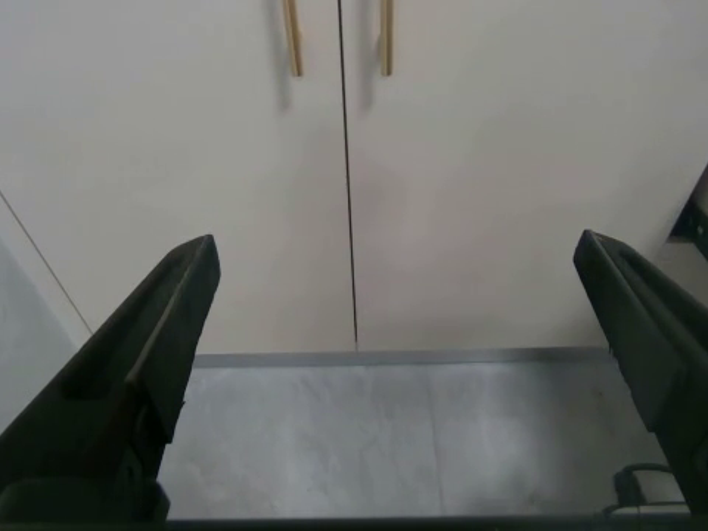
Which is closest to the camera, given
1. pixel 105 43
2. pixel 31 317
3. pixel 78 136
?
pixel 105 43

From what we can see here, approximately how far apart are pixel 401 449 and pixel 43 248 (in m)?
0.58

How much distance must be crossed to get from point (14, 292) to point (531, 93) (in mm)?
659

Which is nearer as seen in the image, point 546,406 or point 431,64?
point 431,64

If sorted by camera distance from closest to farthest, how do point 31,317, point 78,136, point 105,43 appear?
point 105,43 → point 78,136 → point 31,317

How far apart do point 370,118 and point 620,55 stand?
24.5 centimetres

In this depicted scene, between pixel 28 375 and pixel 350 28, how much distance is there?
60.4 centimetres

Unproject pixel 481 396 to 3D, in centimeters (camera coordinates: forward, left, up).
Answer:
(82.1, -22.0, -22.5)

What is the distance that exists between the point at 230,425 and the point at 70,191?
0.44m

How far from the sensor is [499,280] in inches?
26.05

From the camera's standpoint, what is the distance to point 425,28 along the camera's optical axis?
433 mm

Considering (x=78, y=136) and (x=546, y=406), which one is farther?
(x=546, y=406)

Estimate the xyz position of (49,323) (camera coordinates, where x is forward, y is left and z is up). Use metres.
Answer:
(0.683, 0.429, -0.082)

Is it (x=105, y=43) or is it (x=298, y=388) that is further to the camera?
(x=298, y=388)

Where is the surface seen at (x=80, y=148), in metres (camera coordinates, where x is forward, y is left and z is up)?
(0.506, 0.284, 0.122)

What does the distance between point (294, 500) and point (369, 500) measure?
0.361 ft

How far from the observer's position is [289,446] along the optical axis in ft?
2.50

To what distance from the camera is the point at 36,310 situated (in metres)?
0.66

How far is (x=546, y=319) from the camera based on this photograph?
2.369 ft

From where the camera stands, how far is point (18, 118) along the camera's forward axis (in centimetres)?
48.1

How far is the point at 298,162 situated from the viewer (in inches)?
20.73

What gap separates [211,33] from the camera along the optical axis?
43.1cm

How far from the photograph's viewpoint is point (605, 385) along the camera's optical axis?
82.1 centimetres
